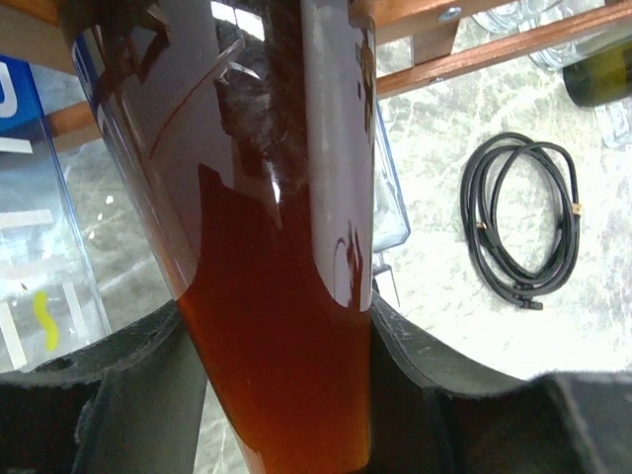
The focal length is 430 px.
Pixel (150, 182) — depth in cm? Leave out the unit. 9.1
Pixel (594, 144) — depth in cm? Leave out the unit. 51.6
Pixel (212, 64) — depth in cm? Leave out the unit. 8.1
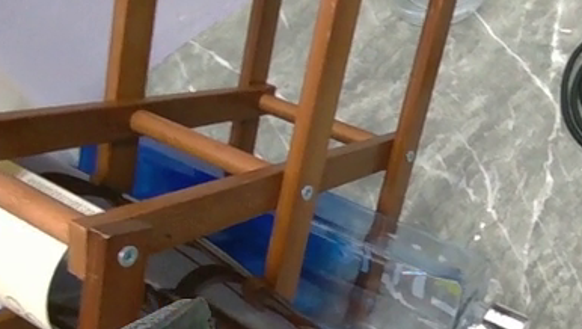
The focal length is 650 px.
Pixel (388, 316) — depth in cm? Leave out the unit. 33.4
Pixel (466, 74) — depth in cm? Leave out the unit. 53.0
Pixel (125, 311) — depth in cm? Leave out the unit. 24.3
